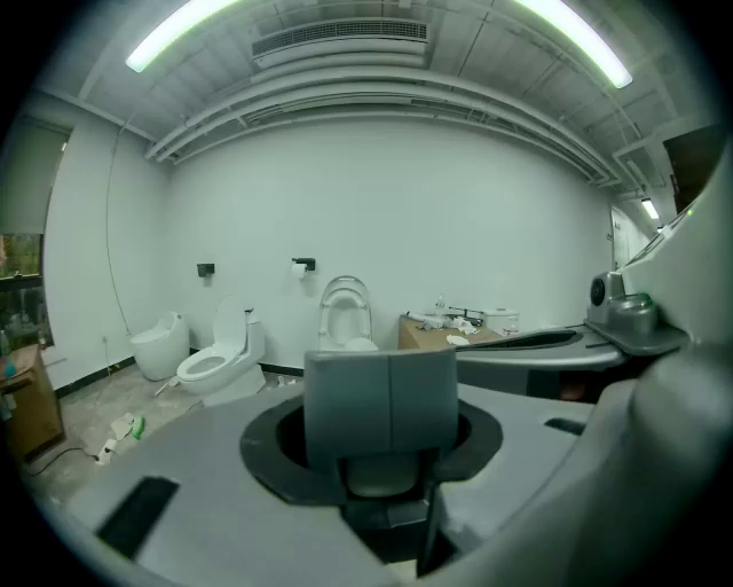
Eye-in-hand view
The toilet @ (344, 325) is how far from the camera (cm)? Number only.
120.3

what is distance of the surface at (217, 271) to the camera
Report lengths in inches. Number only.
56.5

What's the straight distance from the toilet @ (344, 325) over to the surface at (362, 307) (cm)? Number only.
19.3

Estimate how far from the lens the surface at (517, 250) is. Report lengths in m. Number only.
1.312

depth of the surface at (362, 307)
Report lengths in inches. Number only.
45.1

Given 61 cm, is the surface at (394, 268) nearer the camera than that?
no

